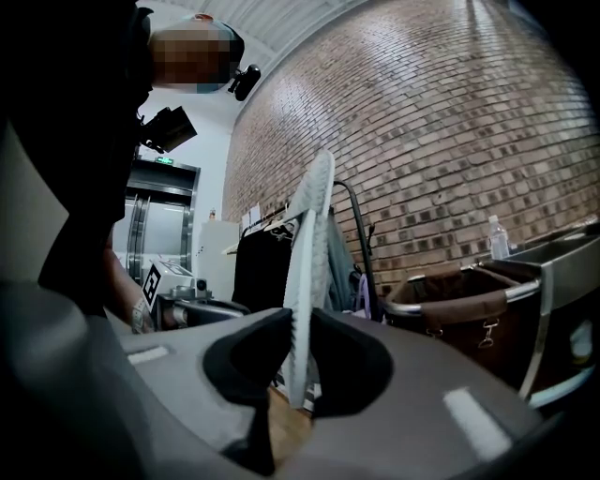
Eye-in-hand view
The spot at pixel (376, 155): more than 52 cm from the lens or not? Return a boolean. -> True
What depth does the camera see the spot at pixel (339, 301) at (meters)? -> 0.452 m.
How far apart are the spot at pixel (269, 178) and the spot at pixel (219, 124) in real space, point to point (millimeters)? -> 3095 mm.
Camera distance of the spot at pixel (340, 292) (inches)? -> 19.0 in.
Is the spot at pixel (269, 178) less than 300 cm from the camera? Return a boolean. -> True
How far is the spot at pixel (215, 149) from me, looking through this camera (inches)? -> 100.2 in.
